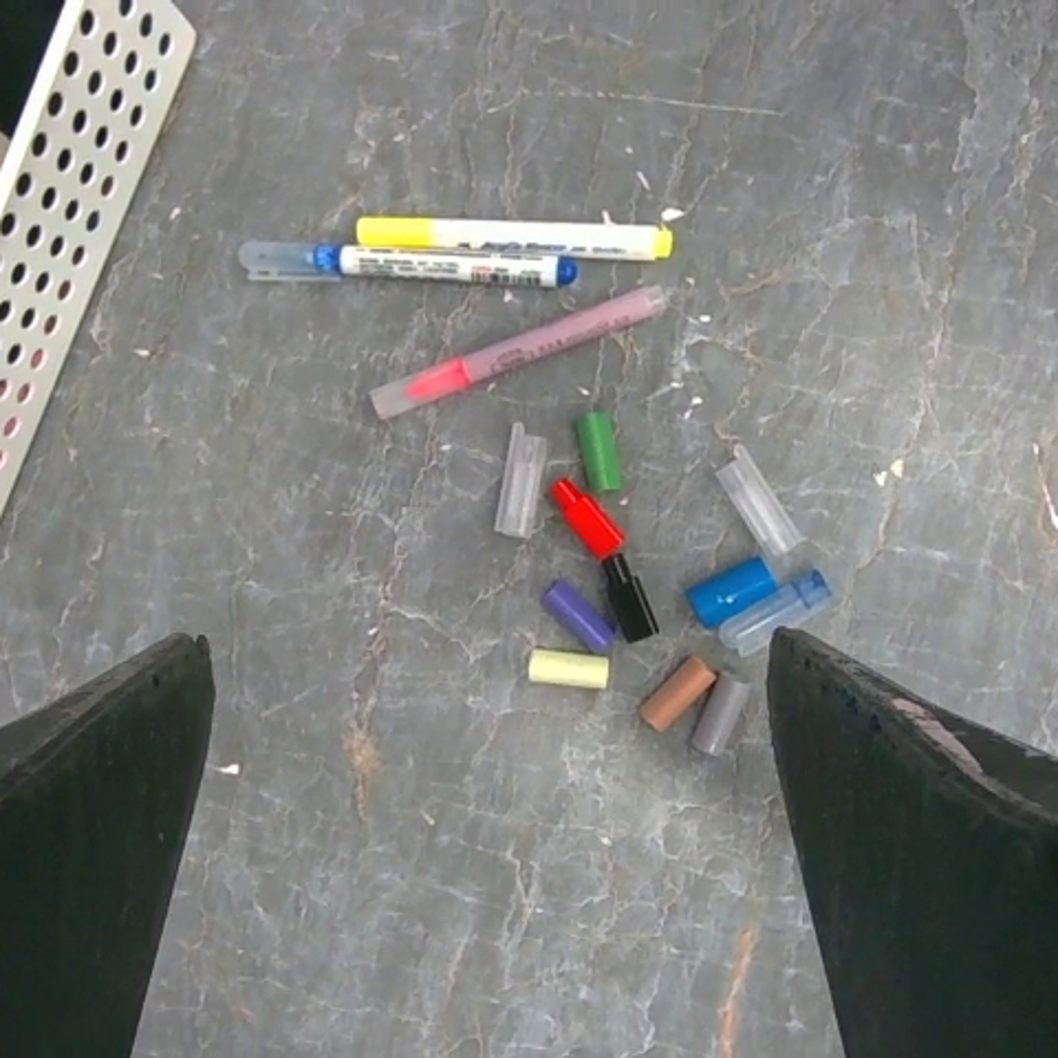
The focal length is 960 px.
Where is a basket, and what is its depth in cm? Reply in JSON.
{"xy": [115, 60], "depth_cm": 34.5}
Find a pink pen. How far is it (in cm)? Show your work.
Pixel: (635, 307)
Edges: (375, 405), (666, 296)
Apparent size = sqrt((666 - 375)**2 + (405 - 296)**2) = 311 px
Actual size ~ 11.9 cm
Depth = focal length * actual size / apparent size = 960 * 11.9 / 311 = 36.7 cm
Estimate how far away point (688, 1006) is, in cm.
37.2
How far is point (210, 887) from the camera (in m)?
0.400
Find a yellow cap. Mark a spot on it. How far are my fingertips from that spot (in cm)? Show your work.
Where the fingertips would meet: pixel (485, 651), depth ~ 14.9 cm
Yellow cap: pixel (402, 232), depth ~ 37.0 cm
Forward = object depth - fingertip depth = 37.0 - 14.9 = 22.1 cm
Right of the fingertips ~ -3.5 cm
Down from the fingertips ~ -13.5 cm
Total distance = sqrt(forward**2 + right**2 + down**2) = sqrt(22.1**2 + (-3.5)**2 + (-13.5)**2) = 26.1 cm
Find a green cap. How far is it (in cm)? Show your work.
Pixel: (596, 424)
Edges: (591, 413), (606, 491)
Apparent size = sqrt((606 - 591)**2 + (491 - 413)**2) = 79 px
Actual size ~ 3.0 cm
Depth = focal length * actual size / apparent size = 960 * 3.0 / 79 = 36.5 cm
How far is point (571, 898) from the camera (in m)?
0.378
